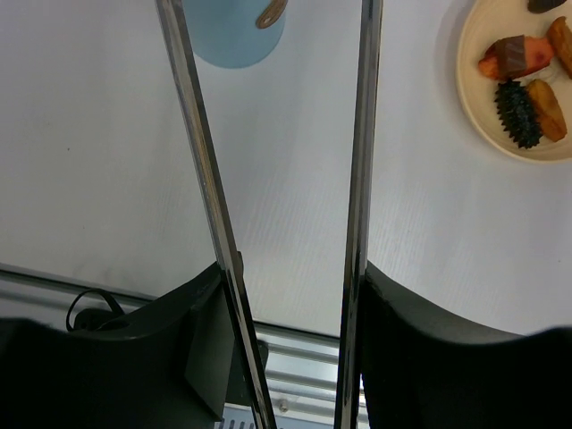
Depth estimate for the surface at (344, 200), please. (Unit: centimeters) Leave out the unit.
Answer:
36.9
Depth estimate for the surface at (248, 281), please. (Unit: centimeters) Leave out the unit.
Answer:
36.9
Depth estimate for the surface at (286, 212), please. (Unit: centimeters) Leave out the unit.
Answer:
36.5
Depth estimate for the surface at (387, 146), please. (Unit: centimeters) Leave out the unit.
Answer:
36.7
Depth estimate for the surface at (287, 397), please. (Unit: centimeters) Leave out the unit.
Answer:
38.0
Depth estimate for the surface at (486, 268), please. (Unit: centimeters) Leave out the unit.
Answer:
38.8
